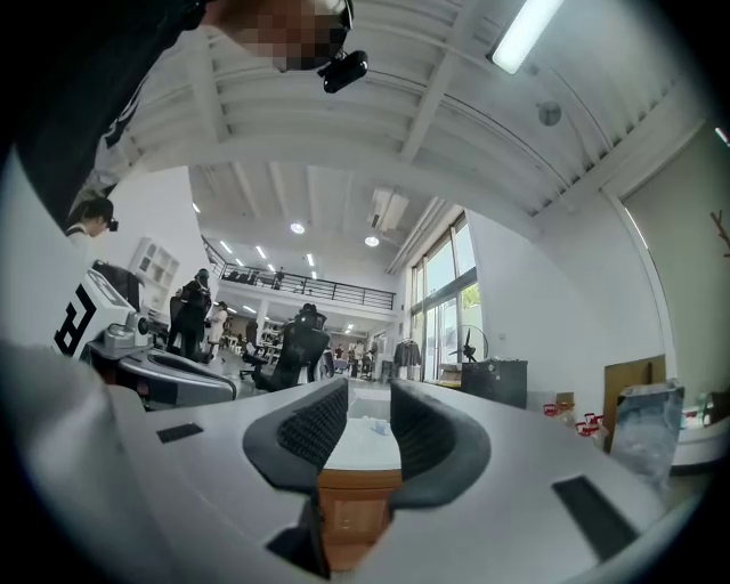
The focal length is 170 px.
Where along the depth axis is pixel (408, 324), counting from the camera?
approximately 6.77 m
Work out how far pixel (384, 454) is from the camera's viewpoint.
approximately 0.51 m
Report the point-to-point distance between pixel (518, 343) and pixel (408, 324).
approximately 4.85 m
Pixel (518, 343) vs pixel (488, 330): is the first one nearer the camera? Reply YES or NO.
YES
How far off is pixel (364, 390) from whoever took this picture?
approximately 4.17 m
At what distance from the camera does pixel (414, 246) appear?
approximately 6.68 m
